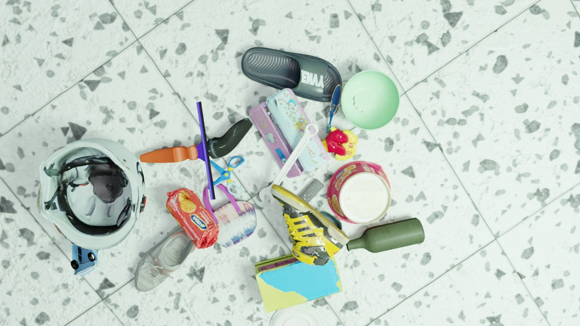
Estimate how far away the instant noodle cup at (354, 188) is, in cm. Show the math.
Opposite edges: (327, 193), (390, 193)
Physical size parallel to the image plane ≈ 17.0 cm
Size in pixels = 390 - 327 = 63 px
Focal length ≈ 420 px
Depth = focal length · physical size / size in pixels = 420 · 17.0 / 63 = 113.3 cm
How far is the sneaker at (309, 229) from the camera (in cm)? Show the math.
Opposite edges: (272, 185), (338, 251)
Physical size parallel to the image plane ≈ 23.8 cm
Size in pixels = √((338 - 272)² + (251 - 185)²) = 93 px
Depth = focal length · physical size / size in pixels = 420 · 23.8 / 93 = 107.5 cm
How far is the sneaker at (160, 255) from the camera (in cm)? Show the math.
Opposite edges: (134, 284), (188, 236)
Physical size parallel to the image plane ≈ 18.9 cm
Size in pixels = √((188 - 134)² + (284 - 236)²) = 72 px
Depth = focal length · physical size / size in pixels = 420 · 18.9 / 72 = 110.2 cm
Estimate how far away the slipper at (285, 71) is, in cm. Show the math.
Opposite edges: (244, 53), (340, 85)
Physical size parallel to the image plane ≈ 25.6 cm
Size in pixels = √((340 - 244)² + (85 - 53)²) = 101 px
Depth = focal length · physical size / size in pixels = 420 · 25.6 / 101 = 106.5 cm
